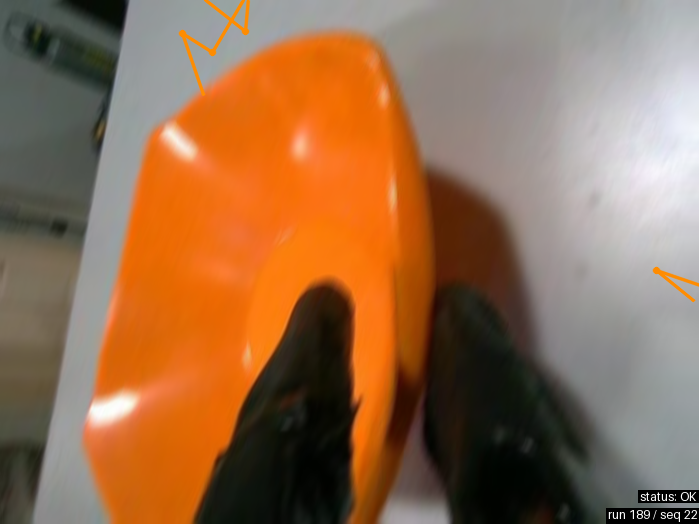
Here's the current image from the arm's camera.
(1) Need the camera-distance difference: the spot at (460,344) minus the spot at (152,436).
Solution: -5 inches
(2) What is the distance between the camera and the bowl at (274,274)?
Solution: 8 inches
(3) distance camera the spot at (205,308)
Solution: 9 inches
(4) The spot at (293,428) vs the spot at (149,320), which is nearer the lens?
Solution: the spot at (293,428)
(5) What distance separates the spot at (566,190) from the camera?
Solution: 5 inches
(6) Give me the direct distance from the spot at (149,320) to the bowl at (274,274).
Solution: 3 inches
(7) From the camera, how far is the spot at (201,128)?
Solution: 8 inches
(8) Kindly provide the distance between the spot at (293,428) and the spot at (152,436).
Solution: 7 inches
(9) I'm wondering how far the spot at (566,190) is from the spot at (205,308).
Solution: 7 inches
